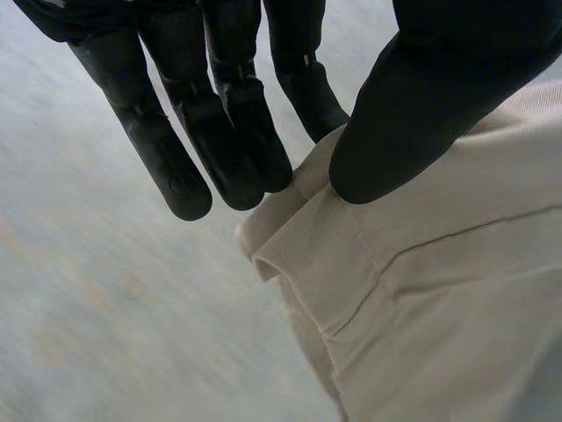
Checking: how far is the spot at pixel (212,395) from my camera right now? Report lengths in mm. Format: JSON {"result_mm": 513}
depth of the spot at pixel (248,273)
Report lengths in mm. Format: JSON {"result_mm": 565}
In this picture, how far from the camera is the spot at pixel (25,403)? Report lengths in mm. Format: JSON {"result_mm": 484}
What distance is the spot at pixel (178,362) from the camera at? Report lengths in mm. Format: JSON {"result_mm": 519}
Find the real distance, not the image one, between the spot at pixel (33,91) and the spot at pixel (183,236). Report lengths in mm. Format: JSON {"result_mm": 375}
